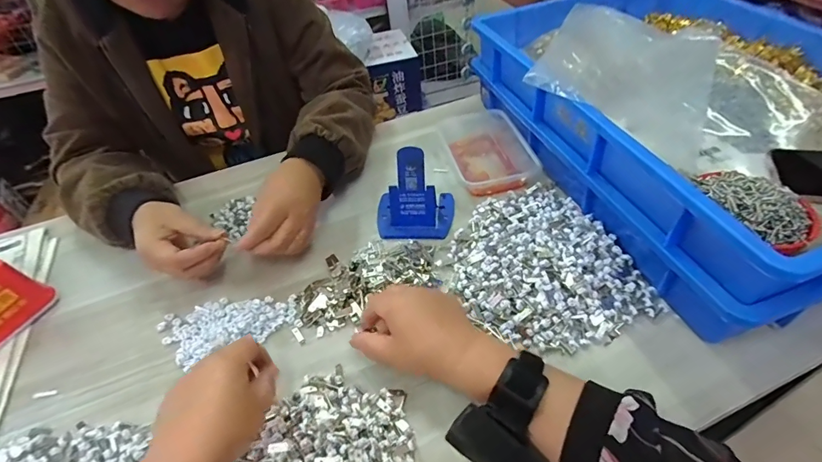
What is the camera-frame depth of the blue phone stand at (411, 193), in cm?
53.2
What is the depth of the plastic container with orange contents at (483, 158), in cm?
64.2
